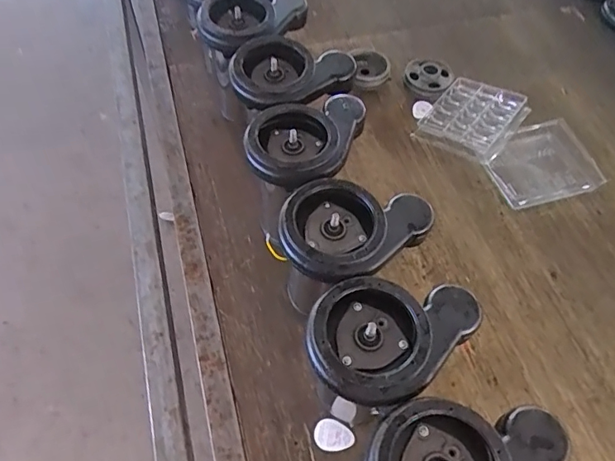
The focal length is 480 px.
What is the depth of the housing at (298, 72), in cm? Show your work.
Opposite edges: (229, 77), (354, 60)
Physical span ≈ 17.3 cm
Span in pixels = √((354 - 229)² + (77 - 60)²) = 126 px
Distance = focal length · physical span / span in pixels = 480 · 17.3 / 126 = 65.9 cm
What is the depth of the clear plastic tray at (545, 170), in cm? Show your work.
Opposite edges: (502, 195), (581, 142)
Physical span ≈ 15.9 cm
Span in pixels = √((581 - 502)² + (195 - 142)²) = 95 px
Distance = focal length · physical span / span in pixels = 480 · 15.9 / 95 = 80.3 cm
